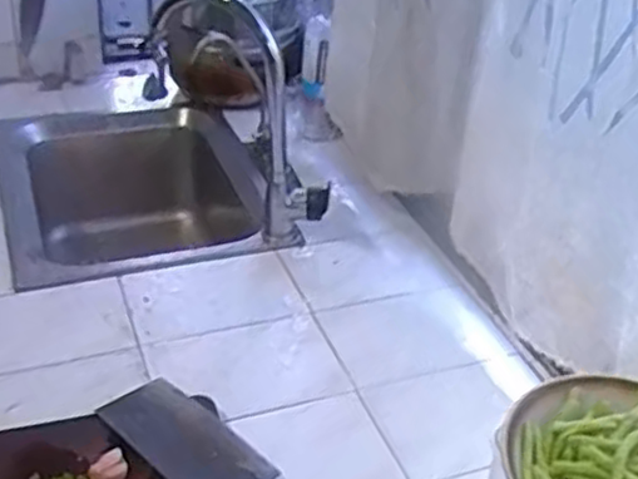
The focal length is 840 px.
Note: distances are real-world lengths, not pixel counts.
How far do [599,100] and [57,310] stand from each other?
2.237ft

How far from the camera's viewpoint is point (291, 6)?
4.674 ft

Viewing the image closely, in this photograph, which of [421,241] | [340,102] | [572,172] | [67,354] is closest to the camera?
[572,172]

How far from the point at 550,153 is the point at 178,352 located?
0.48 meters

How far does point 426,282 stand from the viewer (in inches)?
44.88

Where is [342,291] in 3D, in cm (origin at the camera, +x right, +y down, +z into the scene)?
(3.2, 6.9, 111.1)

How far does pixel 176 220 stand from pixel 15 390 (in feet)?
2.07

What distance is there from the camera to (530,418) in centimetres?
70.5

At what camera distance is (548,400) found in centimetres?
71.9

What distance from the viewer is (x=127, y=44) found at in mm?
1587

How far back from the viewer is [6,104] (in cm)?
153.0

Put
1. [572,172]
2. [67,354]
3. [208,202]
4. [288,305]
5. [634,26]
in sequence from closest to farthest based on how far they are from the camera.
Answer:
[634,26] < [572,172] < [67,354] < [288,305] < [208,202]

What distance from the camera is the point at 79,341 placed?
3.245ft

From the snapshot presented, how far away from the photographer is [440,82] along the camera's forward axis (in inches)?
43.76

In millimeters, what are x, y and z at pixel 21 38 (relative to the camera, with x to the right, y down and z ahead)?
(-528, -358, 1491)

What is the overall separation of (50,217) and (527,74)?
0.88 metres

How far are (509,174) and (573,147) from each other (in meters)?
0.12

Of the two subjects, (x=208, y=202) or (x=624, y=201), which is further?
(x=208, y=202)

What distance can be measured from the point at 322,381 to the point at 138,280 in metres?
0.30

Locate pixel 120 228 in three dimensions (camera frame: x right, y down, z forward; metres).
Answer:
(-0.353, -0.019, 1.492)

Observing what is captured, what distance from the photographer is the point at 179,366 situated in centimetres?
96.8

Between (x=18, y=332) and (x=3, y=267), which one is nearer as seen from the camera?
(x=18, y=332)

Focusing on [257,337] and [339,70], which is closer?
[257,337]
